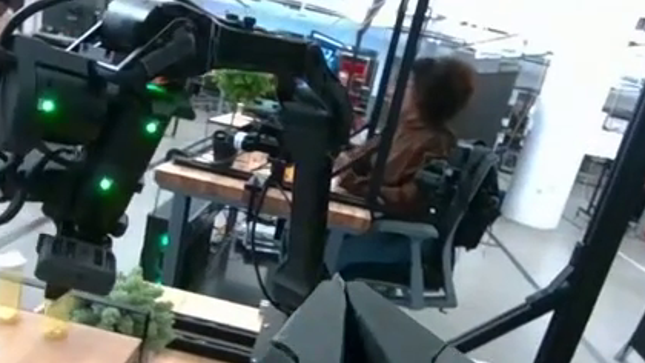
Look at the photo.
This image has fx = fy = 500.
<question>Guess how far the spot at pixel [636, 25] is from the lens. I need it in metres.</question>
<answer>4.555</answer>
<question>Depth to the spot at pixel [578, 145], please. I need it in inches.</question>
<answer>189.7</answer>
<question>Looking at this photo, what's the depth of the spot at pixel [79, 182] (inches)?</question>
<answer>15.1</answer>
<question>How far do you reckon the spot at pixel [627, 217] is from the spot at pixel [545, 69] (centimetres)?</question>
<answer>465.4</answer>
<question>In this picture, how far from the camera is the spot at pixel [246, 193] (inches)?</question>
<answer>68.2</answer>
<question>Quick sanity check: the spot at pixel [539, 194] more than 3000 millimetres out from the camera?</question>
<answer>yes</answer>
